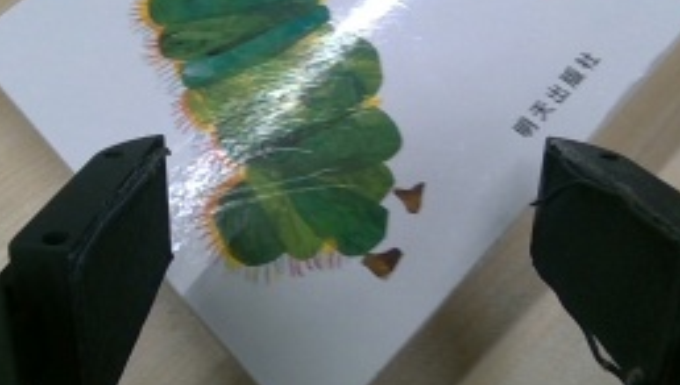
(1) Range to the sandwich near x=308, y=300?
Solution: This photo doesn't show any sandwich.
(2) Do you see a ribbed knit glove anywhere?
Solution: no
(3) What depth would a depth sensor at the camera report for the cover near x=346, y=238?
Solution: about 10.0 cm
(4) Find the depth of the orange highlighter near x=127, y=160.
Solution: I can't spot any orange highlighter.
